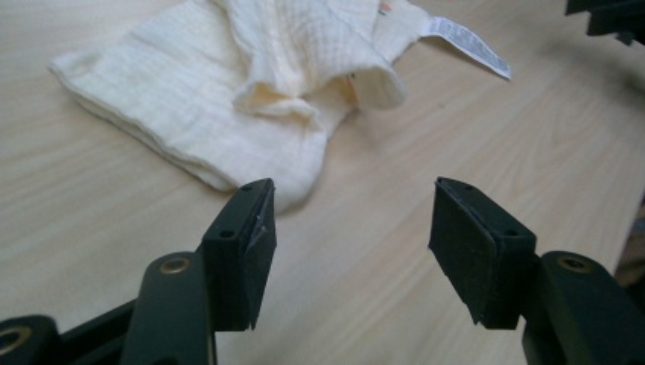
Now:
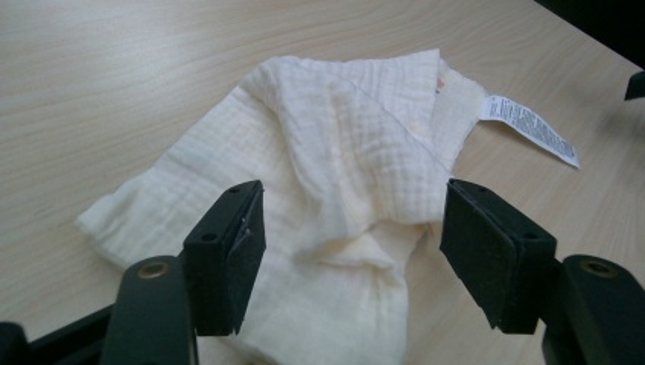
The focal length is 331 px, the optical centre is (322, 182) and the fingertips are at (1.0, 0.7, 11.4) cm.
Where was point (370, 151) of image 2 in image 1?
[300, 27]
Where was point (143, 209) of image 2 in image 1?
[107, 65]
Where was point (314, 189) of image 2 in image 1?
[247, 47]
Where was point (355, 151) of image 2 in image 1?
[289, 31]
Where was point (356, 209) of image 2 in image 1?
[289, 76]
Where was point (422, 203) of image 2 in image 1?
[337, 58]
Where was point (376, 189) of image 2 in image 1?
[307, 62]
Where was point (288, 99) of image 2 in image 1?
out of view
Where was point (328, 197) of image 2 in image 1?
[258, 52]
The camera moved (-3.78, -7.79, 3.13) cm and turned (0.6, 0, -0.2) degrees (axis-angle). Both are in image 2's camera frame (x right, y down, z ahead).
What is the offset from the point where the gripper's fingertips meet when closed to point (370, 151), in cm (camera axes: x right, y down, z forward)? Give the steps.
Same point in image 1: (300, 27)
Lens distortion: small
Corrected for the turn = (300, 27) rotated by (-0.6, 0, 0.2) degrees = (301, 31)
Parallax in y = 31 - 151 = -120 px
Pixels from centre = 31 - 182 = -151 px
Depth = (focal length * move down - pixels from centre * move ahead) / parallax = (331 * (-7.79) - (-151) * 3.13) / (-120) = (-2578.49 - (-472.63)) / (-120) = -2105.86 / (-120) = 17.5 cm
Right of the camera = (x - centre x) * depth / focal length = (370 - 322) * 17.5 / 331 = 2.5 cm
Down from the camera = (y - centre y) * depth / focal length = (151 - 182) * 17.5 / 331 = -1.6 cm
Offset = (right, down, depth) - fingertips = (2.5, -1.6, 17.5) - (1.0, 0.7, 11.4) = (1.5, -2.3, 6.1) cm
Between the fingers? no
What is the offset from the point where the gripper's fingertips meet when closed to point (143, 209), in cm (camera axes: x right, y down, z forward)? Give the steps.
Same point in image 1: (107, 65)
Lens distortion: small
Corrected for the turn = (107, 65) rotated by (-0.6, 0, 0.2) degrees = (108, 68)
Parallax in y = 68 - 209 = -141 px
Pixels from centre = 68 - 182 = -114 px
Depth = (focal length * move down - pixels from centre * move ahead) / parallax = (331 * (-7.79) - (-114) * 3.13) / (-141) = (-2578.49 - (-356.82)) / (-141) = -2221.67 / (-141) = 15.8 cm
Right of the camera = (x - centre x) * depth / focal length = (143 - 322) * 15.8 / 331 = -8.5 cm
Down from the camera = (y - centre y) * depth / focal length = (209 - 182) * 15.8 / 331 = 1.3 cm
Offset = (right, down, depth) - fingertips = (-8.5, 1.3, 15.8) - (1.0, 0.7, 11.4) = (-9.5, 0.6, 4.4) cm
Between the fingers? no
